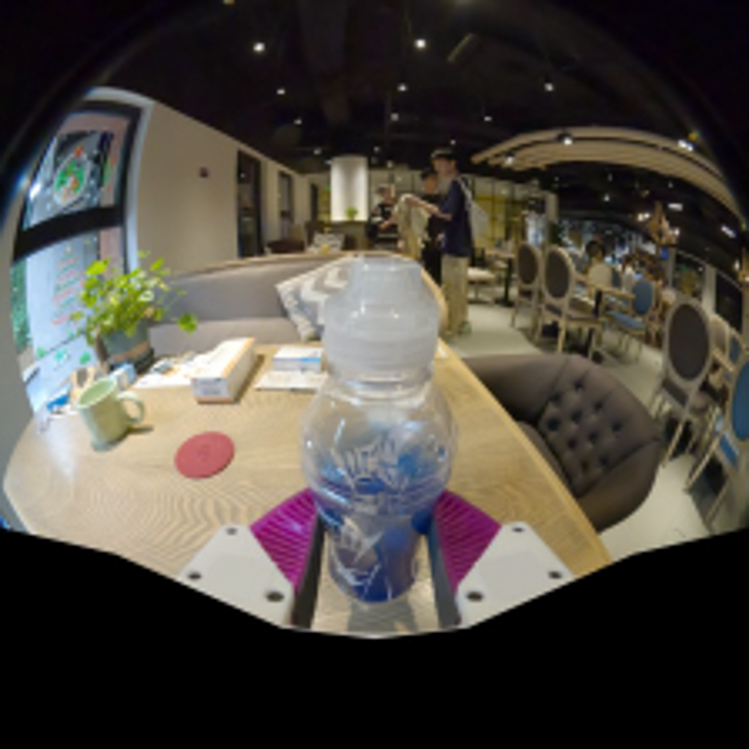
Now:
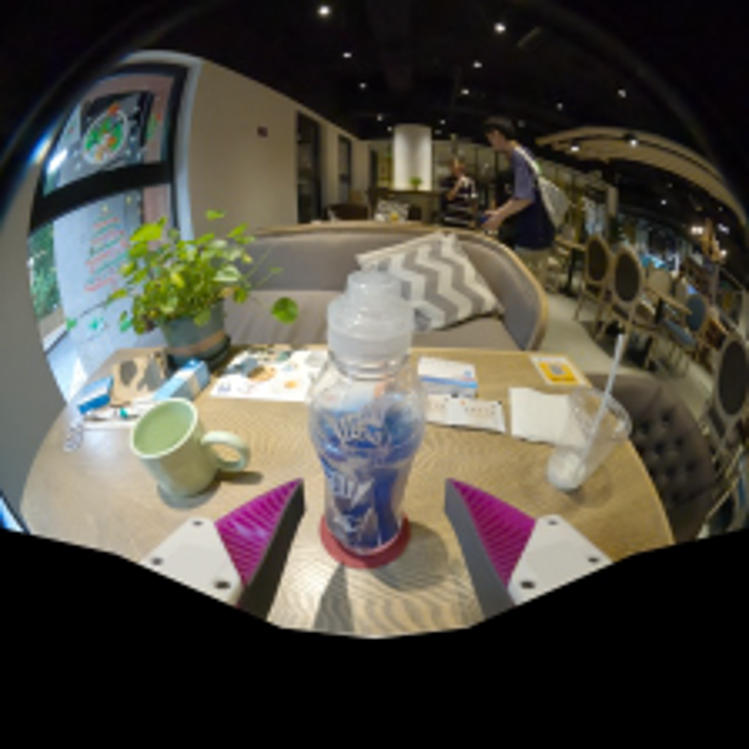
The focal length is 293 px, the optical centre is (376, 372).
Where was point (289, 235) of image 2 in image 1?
[218, 271]
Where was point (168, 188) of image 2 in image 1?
[119, 231]
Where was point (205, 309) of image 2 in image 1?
[133, 323]
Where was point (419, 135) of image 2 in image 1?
[355, 165]
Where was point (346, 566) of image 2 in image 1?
[185, 476]
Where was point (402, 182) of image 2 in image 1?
[339, 213]
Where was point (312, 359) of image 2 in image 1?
[207, 359]
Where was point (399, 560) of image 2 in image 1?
[220, 472]
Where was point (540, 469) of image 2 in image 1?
hidden
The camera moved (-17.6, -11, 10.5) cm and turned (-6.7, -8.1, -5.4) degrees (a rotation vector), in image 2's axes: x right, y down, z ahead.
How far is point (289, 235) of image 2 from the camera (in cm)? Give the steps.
In image 1: (218, 271)
Lens distortion: too large to triangulate
Depth ~ 132.4 cm
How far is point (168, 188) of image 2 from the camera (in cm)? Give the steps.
In image 1: (119, 231)
Lens distortion: too large to triangulate
Depth ~ 118.7 cm
